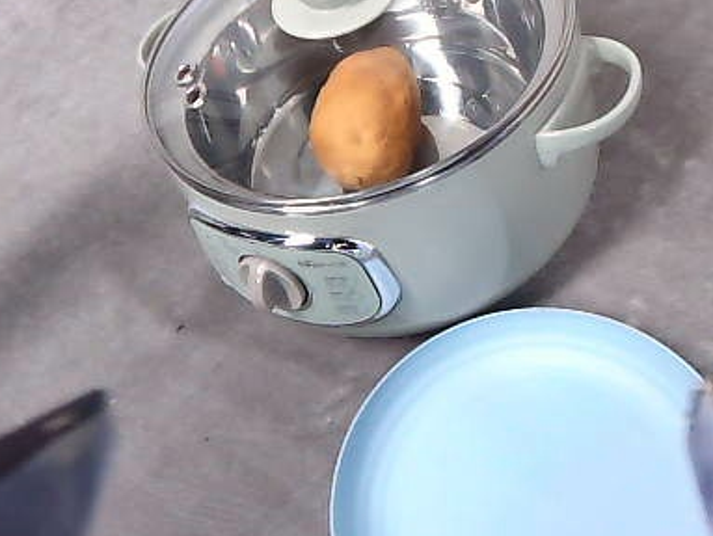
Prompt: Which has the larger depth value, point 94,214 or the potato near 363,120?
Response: point 94,214

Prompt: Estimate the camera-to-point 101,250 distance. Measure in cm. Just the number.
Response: 60.6

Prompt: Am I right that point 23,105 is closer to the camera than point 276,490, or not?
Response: no

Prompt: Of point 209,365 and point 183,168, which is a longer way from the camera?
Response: point 209,365

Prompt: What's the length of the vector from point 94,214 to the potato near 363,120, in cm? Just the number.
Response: 25.9

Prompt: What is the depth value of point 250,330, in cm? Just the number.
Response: 52.9

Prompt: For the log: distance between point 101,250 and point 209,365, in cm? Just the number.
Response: 14.3

